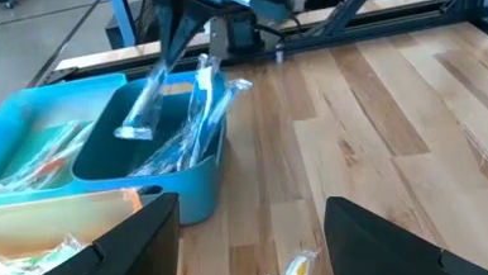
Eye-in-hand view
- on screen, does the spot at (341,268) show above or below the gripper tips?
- below
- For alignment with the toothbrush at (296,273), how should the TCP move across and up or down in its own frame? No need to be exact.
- right by 0.06 metres, down by 0.16 metres
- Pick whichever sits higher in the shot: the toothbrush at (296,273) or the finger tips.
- the finger tips
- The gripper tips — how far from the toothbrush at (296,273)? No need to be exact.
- 0.25 metres
